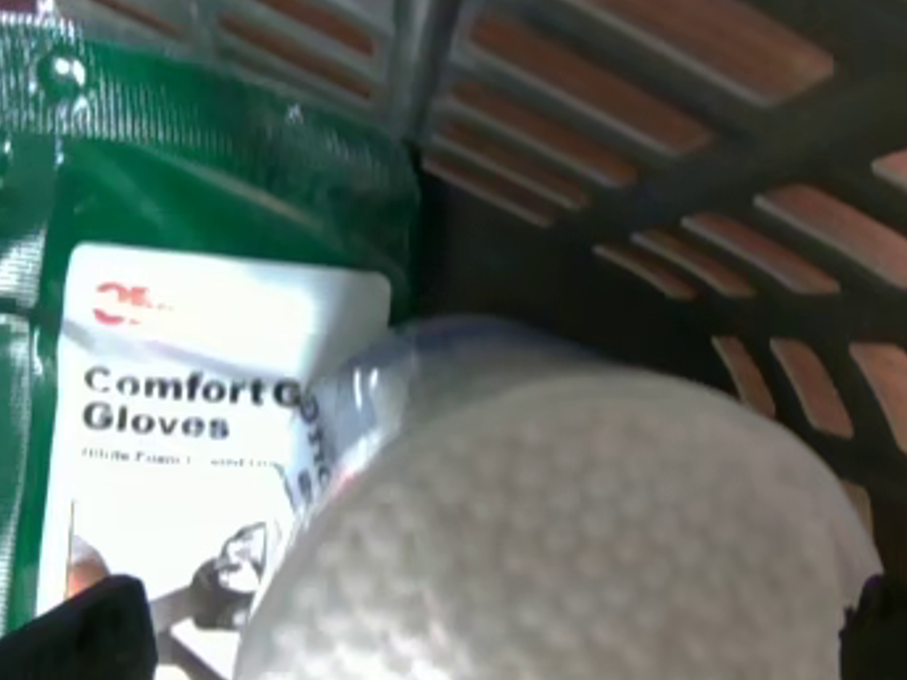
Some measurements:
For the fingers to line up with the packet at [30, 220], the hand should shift 8.6 centimeters left.
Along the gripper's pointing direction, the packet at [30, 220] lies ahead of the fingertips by 7.7 centimeters.
